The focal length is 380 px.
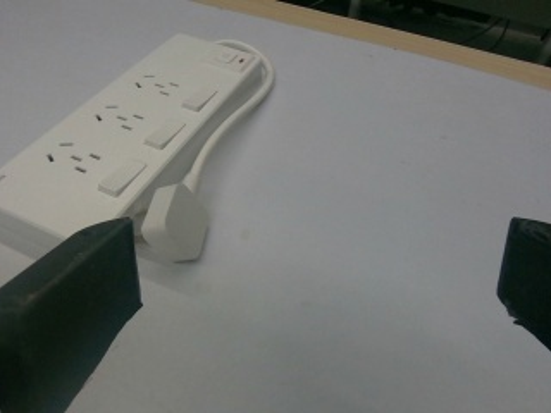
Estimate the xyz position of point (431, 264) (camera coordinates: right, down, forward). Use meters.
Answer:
(0.097, 0.036, 0.232)

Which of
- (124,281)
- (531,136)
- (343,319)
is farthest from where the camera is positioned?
(531,136)

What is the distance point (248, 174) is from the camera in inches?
10.57

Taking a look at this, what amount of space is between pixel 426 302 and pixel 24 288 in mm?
205

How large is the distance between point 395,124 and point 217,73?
15.3 cm

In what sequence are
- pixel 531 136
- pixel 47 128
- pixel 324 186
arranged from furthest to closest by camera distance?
pixel 531 136 → pixel 47 128 → pixel 324 186

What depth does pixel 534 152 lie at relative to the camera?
303mm

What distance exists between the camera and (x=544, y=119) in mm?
330

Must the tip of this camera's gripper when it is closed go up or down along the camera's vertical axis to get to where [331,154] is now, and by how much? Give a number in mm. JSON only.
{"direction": "up", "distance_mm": 47}

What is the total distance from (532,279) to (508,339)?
158 mm

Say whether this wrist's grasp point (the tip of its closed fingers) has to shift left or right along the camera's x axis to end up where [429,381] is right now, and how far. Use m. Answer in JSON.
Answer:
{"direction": "right", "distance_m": 0.068}

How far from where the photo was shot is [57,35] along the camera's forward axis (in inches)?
14.61

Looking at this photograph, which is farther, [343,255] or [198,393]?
[343,255]

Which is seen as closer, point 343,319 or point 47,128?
point 343,319

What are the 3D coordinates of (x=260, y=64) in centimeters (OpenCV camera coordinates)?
(-1.2, -12.3, 32.2)

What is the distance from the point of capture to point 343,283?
220 mm

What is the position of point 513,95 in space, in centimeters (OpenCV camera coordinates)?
(22.7, -10.6, 34.9)

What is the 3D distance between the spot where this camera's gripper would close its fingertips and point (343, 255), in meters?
0.126

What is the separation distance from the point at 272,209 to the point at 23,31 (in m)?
0.327

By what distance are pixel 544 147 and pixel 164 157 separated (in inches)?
11.99

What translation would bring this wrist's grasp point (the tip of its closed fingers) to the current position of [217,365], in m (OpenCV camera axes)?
(-0.040, 0.074, 0.076)

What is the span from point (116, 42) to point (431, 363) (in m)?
0.383

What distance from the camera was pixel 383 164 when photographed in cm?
28.4

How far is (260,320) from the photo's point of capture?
0.204 m

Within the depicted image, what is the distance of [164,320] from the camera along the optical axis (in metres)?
0.201

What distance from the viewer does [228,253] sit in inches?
8.97
